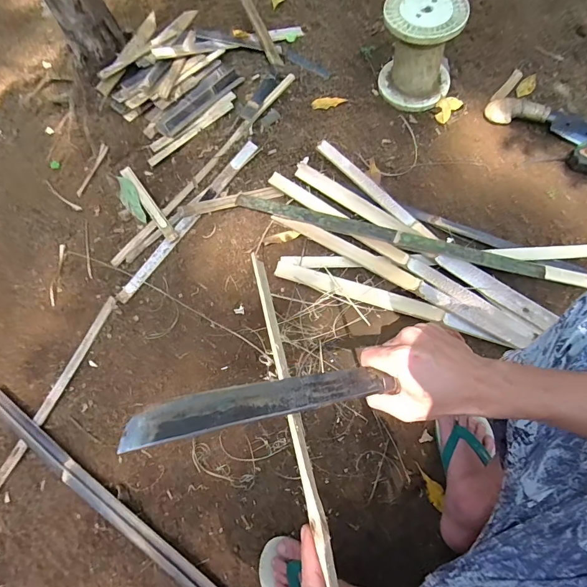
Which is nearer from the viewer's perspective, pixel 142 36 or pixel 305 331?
pixel 305 331

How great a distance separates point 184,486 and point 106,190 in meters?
0.74

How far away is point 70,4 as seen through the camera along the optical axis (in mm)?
923

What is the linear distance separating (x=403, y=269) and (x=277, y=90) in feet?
1.90

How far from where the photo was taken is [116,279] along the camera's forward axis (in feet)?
3.10

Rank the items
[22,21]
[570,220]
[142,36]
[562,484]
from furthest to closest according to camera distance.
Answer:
[22,21] → [142,36] → [570,220] → [562,484]

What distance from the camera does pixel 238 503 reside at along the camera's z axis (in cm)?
71.7

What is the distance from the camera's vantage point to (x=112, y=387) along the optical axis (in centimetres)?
85.5

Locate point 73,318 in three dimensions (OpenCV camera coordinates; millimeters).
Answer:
(-502, 63, 929)

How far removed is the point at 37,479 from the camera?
31.36 inches

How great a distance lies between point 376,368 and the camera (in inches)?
13.86

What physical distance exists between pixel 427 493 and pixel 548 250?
58.4 centimetres

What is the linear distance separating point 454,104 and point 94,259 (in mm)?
1029

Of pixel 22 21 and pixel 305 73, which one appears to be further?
pixel 22 21

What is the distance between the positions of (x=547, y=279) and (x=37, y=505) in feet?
3.72

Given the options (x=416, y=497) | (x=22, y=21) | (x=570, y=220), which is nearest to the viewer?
(x=416, y=497)

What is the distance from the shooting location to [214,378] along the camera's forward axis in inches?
32.70

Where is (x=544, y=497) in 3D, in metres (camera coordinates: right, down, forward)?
(0.286, 0.233, 0.394)

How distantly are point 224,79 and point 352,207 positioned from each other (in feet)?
1.68

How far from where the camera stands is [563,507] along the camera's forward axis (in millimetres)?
381

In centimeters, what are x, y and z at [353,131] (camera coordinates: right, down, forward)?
(16.8, -43.5, 106.2)

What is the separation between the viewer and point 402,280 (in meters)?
0.83

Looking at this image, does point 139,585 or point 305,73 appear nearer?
point 139,585
